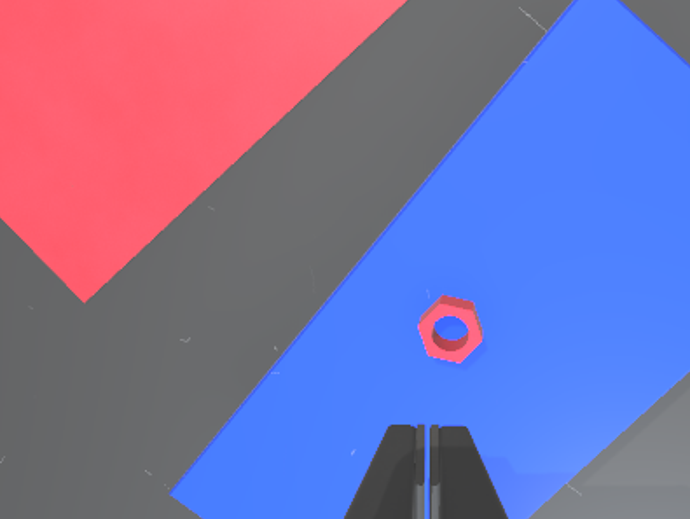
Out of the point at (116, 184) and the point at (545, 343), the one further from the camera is the point at (116, 184).
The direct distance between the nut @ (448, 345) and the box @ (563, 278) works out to 0.038 meters.
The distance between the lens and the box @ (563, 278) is 0.166 meters.
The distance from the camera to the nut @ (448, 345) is 0.174 meters.
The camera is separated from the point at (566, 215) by 0.161 meters.
